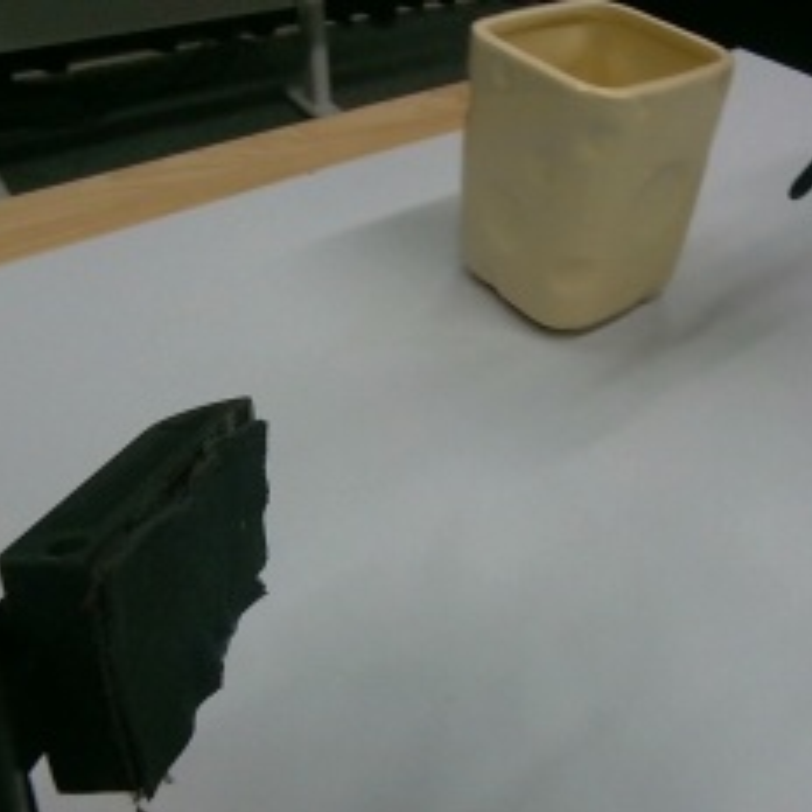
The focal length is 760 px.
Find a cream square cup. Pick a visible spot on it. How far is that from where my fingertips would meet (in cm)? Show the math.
Where the fingertips would meet: at (555, 471), depth ≈ 11.4 cm
Cream square cup: at (610, 218), depth ≈ 29.3 cm
Ahead = object depth − fingertip depth = 29.3 − 11.4 = 17.9 cm
Right of the fingertips ≈ 3.7 cm
Down from the fingertips ≈ -8.5 cm
Total distance = √(ahead² + right² + down²) = √(17.9² + 3.7² + (-8.5)²) = 20.2 cm
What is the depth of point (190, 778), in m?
0.198
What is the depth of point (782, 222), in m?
0.426
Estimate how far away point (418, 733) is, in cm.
21.1
